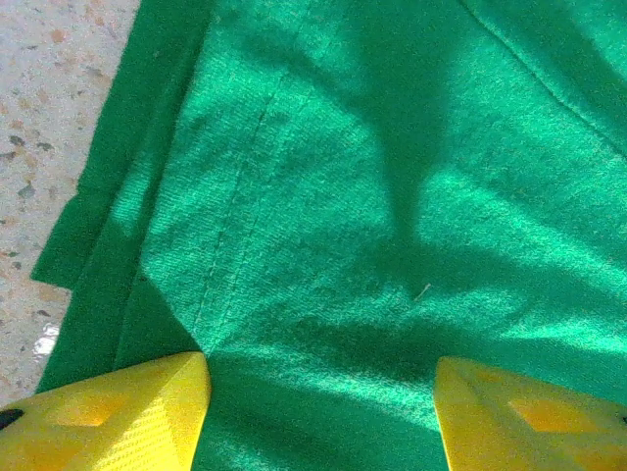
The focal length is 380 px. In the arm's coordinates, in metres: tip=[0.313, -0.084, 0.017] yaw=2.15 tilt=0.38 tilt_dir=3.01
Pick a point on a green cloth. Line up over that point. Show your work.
Green cloth: at (336, 195)
Going straight down, the gripper lands at: (318, 375)
Offset right in the picture ~ 0.005 m
Offset up in the picture ~ 0.044 m
Picture right, in the arm's axes = (cos(yaw), sin(yaw)) = (cos(2.15), sin(2.15)) = (-0.547, 0.837)
Picture up, in the arm's axes = (-sin(yaw), cos(yaw)) = (-0.837, -0.547)
Move = offset right * picture right + offset up * picture up = 0.005 * (-0.547, 0.837) + 0.044 * (-0.837, -0.547) = (-0.040, -0.020) m
New position = tip + move = (0.313, -0.084) + (-0.040, -0.020) = (0.273, -0.104) m
Distance to move = sqrt((-0.040)**2 + (-0.020)**2) = 0.045 m
Already lined up (within 0.02 m)? 0.045 >= 0.02, so no
